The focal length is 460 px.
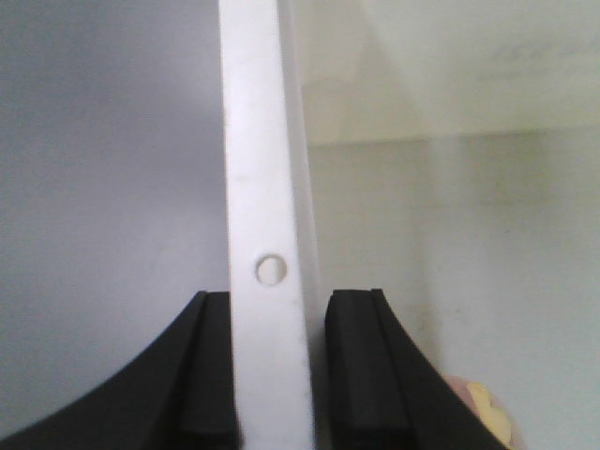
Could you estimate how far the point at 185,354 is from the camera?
0.283 ft

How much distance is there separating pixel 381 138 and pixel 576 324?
0.175 meters

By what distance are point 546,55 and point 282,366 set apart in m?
0.240

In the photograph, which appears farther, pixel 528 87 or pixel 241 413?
pixel 528 87

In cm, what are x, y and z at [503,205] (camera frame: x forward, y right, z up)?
(32.7, 15.1, -0.1)

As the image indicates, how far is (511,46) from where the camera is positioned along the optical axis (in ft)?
0.792

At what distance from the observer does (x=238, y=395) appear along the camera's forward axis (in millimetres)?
83

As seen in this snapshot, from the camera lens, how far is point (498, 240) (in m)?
0.318

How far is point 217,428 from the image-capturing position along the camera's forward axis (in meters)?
0.076

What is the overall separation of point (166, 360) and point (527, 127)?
1.084 feet

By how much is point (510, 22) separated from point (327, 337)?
19.5 cm

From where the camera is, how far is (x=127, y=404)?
7.2 centimetres

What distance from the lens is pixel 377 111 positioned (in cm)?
29.7

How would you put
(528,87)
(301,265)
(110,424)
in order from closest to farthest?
1. (110,424)
2. (301,265)
3. (528,87)

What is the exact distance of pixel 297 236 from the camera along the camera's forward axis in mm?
101

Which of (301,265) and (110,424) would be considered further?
(301,265)

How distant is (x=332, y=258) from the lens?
12.55 inches

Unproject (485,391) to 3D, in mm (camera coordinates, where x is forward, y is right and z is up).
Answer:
(263, 110, -105)

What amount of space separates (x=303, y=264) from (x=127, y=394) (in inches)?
1.66

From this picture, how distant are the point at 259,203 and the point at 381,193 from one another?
23.5 cm

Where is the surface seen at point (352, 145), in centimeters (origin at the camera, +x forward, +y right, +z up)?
(34.1, 4.6, 4.3)

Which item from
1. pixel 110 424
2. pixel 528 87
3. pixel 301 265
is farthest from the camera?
pixel 528 87

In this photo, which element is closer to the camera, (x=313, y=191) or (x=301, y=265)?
(x=301, y=265)
